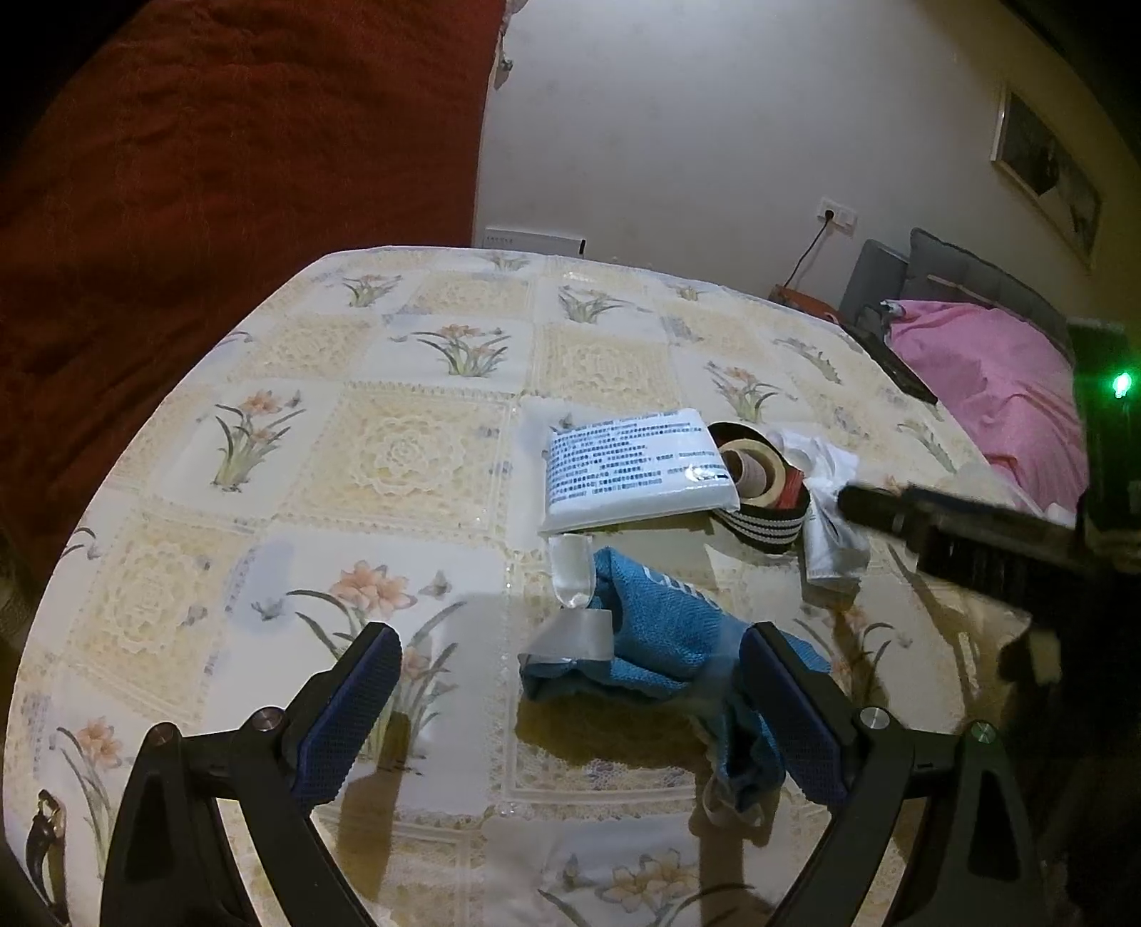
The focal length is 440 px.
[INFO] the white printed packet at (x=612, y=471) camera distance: 17.9 cm.
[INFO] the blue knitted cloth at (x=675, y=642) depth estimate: 11.7 cm.
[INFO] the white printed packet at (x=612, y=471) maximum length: 7.4 cm.
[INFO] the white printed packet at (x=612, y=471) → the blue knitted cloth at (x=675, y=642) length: 8.2 cm.
